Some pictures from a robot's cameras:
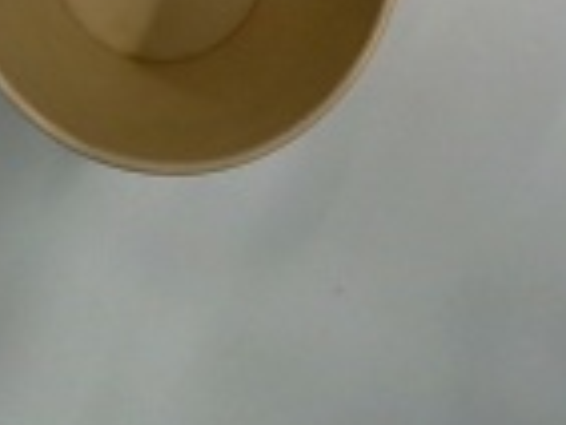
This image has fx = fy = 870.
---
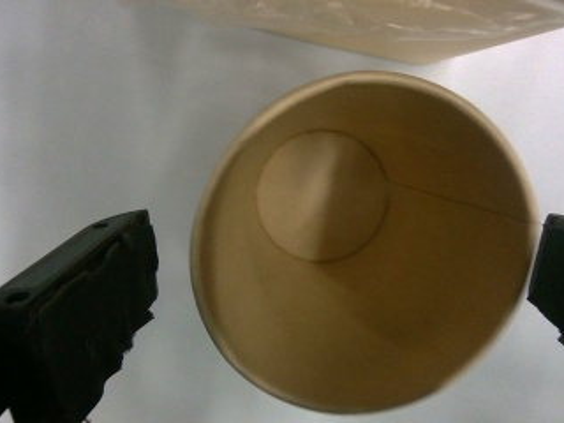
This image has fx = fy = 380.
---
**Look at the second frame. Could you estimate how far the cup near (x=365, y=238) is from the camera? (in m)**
I'd estimate 0.154 metres.

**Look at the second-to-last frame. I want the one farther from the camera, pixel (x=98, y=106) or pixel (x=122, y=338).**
My answer is pixel (x=122, y=338).

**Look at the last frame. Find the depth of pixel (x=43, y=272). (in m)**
I'd say 0.065 metres.

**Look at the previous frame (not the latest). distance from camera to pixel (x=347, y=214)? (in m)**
0.240 metres, roughly.

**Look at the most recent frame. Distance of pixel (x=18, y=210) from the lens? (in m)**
The camera is 0.155 metres from pixel (x=18, y=210).

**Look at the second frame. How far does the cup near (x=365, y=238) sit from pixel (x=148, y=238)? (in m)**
Roughly 0.091 metres.

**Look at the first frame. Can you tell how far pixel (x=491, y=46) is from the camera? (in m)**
Roughly 0.234 metres.

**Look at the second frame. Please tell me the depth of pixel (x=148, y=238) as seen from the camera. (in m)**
It's 0.089 metres away.

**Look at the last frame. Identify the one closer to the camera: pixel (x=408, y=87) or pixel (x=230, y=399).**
Pixel (x=408, y=87) is the nearer one.

